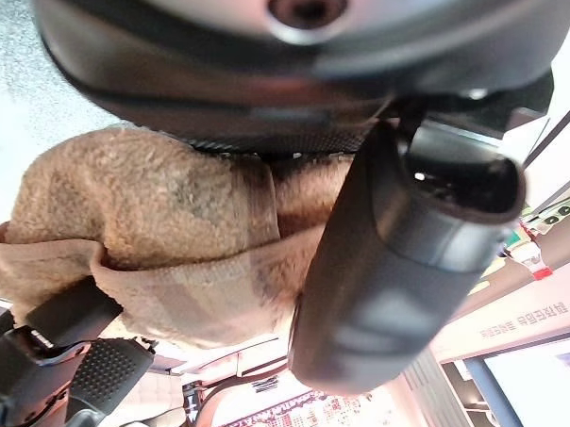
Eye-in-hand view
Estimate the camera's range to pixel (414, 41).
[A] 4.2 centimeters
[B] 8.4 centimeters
A
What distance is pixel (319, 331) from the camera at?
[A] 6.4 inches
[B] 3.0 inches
B
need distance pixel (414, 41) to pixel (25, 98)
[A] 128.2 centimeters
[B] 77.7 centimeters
B
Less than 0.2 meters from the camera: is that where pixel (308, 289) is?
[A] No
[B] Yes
B
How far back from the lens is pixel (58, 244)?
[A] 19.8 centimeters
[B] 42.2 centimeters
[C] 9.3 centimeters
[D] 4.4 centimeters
C
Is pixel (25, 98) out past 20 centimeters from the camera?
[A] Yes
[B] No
A
